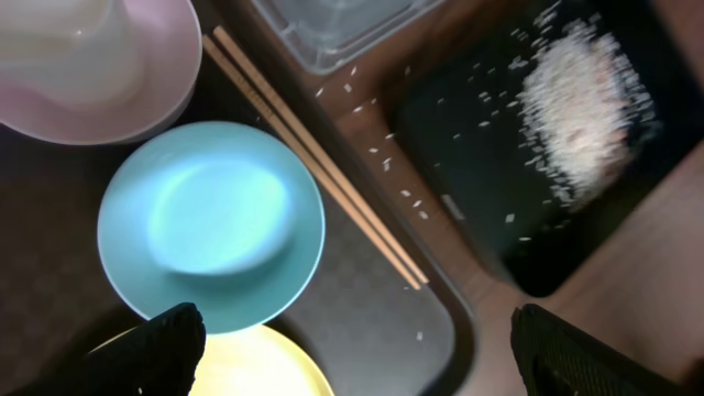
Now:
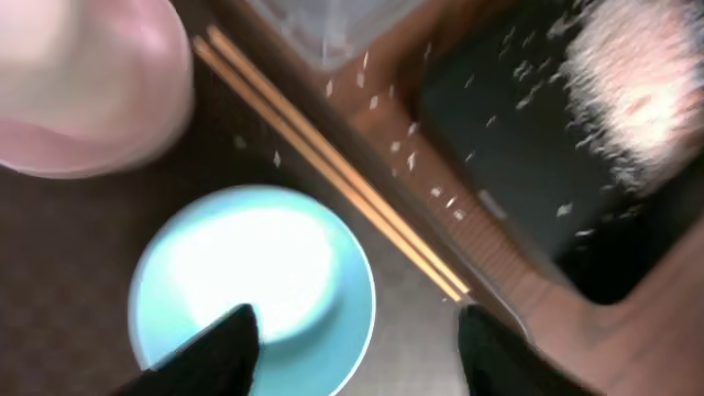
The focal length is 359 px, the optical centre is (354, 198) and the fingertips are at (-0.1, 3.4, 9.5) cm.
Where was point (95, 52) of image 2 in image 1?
[116, 33]
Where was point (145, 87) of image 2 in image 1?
[154, 73]
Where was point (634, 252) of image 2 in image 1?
[563, 257]
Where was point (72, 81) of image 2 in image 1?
[90, 57]
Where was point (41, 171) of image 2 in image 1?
[41, 136]
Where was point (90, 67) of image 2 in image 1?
[109, 47]
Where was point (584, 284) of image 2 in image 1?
[522, 282]
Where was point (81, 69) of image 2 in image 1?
[101, 48]
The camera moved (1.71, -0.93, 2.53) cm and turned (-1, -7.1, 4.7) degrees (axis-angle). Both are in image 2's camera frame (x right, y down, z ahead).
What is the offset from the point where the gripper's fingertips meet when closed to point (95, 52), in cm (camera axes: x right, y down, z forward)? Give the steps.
Same point in image 1: (116, 33)
Lens distortion: small
Corrected for the turn = (116, 33) rotated by (1, 7.1, -4.7) degrees = (162, 55)
Parallax in x = 162 - 95 = 67 px
Pixels from centre = 162 - 354 = -192 px
Depth = (focal length * move right - pixels from centre * move ahead) / parallax = (359 * 1.71 - (-192) * 2.53) / 67 = (613.89 - (-485.76)) / 67 = 1099.65 / 67 = 16.4 cm
Right of the camera ~ -12.0 cm
Down from the camera ~ -6.8 cm
From the fingertips = (right, down, depth) - fingertips = (-12.0, -6.8, 16.4) - (-0.1, 3.4, 9.5) = (-11.9, -10.2, 6.9) cm
If I closed now, would that point be between the fingertips? no
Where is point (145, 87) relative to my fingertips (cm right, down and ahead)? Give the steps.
Same point in image 1: (154, 73)
Lens distortion: small
Corrected for the turn = (154, 73) rotated by (1, 7.1, -4.7) degrees = (199, 88)
Parallax in x = 199 - 145 = 54 px
Pixels from centre = 199 - 354 = -155 px
Depth = (focal length * move right - pixels from centre * move ahead) / parallax = (359 * 1.71 - (-155) * 2.53) / 54 = (613.89 - (-392.15)) / 54 = 1006.04 / 54 = 18.6 cm
Right of the camera ~ -10.9 cm
Down from the camera ~ -5.9 cm
From the fingertips = (right, down, depth) - fingertips = (-10.9, -5.9, 18.6) - (-0.1, 3.4, 9.5) = (-10.8, -9.3, 9.1) cm
If I closed now, would that point be between the fingertips? no
